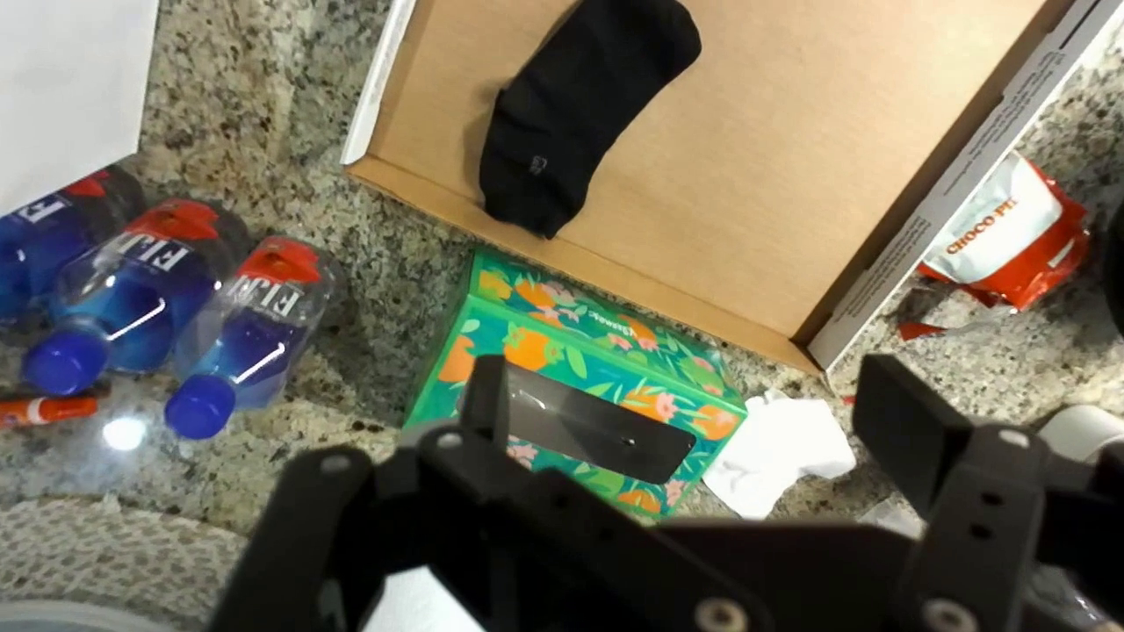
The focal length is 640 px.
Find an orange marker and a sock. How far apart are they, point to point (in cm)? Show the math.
Orange marker: at (40, 411), depth ~ 39.1 cm
Sock: at (622, 46), depth ~ 42.1 cm
Gap across the image ~ 42.5 cm
Depth gap = 42.1 - 39.1 = 3.0 cm
Distance = sqrt(gap across the image**2 + depth gap**2) = sqrt(42.5**2 + 3.0**2) = 42.6 cm
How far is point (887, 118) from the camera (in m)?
0.466
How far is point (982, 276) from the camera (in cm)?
49.8
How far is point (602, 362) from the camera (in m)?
0.449
